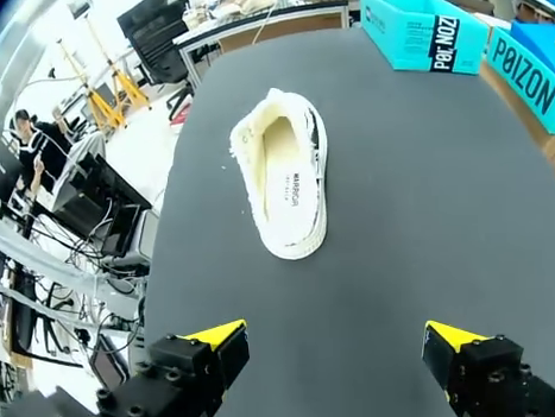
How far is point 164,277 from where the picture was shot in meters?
0.322

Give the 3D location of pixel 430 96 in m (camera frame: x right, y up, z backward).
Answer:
(0.277, 0.224, -0.377)

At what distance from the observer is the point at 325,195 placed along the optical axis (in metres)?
0.317

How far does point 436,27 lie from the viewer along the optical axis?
1.064 ft

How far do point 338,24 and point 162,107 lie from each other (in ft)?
6.751

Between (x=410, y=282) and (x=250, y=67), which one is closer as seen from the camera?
(x=410, y=282)

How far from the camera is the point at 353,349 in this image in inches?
8.48

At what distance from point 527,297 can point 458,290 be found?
0.350 feet

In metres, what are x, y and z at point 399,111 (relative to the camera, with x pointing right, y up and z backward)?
(0.201, 0.174, -0.370)

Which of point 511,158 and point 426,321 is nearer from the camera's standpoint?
point 426,321

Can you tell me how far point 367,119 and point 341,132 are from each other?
0.054 m

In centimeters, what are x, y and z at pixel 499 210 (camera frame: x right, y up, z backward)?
(29.4, 0.4, -23.7)

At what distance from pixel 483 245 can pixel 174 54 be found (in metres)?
2.152

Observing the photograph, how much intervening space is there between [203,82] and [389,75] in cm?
47.1

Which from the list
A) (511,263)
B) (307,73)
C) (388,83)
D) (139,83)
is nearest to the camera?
(511,263)

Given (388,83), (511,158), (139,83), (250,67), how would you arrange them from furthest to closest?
(139,83) > (250,67) > (388,83) > (511,158)

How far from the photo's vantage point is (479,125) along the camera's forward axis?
1.044 ft

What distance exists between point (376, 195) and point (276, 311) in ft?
0.615

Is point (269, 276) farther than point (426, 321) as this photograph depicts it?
Yes

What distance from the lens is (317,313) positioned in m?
0.246

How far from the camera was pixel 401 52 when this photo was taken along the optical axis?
1.309 ft

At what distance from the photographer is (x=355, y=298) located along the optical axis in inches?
9.53

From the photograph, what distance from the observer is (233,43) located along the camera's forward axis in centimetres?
132.9
